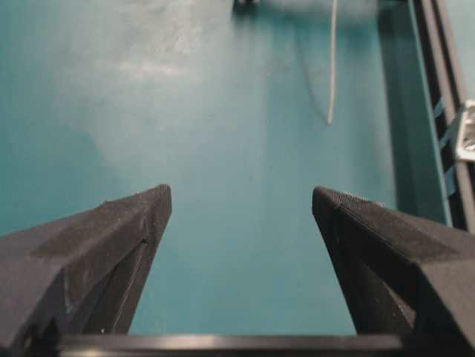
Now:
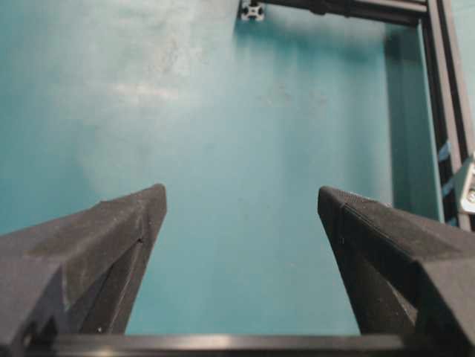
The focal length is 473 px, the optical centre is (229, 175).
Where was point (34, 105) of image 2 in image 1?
[43, 84]
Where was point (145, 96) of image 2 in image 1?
[148, 73]
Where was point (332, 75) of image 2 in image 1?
[328, 48]
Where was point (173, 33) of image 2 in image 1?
[173, 15]
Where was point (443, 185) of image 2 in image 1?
[440, 140]
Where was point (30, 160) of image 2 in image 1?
[40, 133]
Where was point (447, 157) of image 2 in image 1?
[442, 112]
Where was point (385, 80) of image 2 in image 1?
[379, 52]
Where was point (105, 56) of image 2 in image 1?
[109, 39]
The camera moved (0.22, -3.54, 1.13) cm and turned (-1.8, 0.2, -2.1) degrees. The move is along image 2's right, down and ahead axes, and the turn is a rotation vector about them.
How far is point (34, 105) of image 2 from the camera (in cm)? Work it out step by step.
In image 1: (43, 84)
Lens distortion: small
Without the rotation = (43, 84) rotated by (1.8, -0.2, 2.1) degrees = (44, 61)
Shift in y = 61 - 105 = -44 px
Pixels from centre = 61 - 175 = -114 px
Depth = (focal length × move down - pixels from centre × move ahead) / shift = (473 × (-3.54) - (-114) × 1.13) / (-44) = (-1674.42 - (-128.82)) / (-44) = -1545.6 / (-44) = 35.1 cm
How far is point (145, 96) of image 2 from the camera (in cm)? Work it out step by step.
In image 1: (148, 73)
Lens distortion: small
Without the rotation = (148, 73) rotated by (1.8, -0.2, 2.1) degrees = (150, 54)
Shift in y = 54 - 96 = -42 px
Pixels from centre = 54 - 175 = -121 px
Depth = (focal length × move down - pixels from centre × move ahead) / shift = (473 × (-3.54) - (-121) × 1.13) / (-42) = (-1674.42 - (-136.73)) / (-42) = -1537.69 / (-42) = 36.6 cm
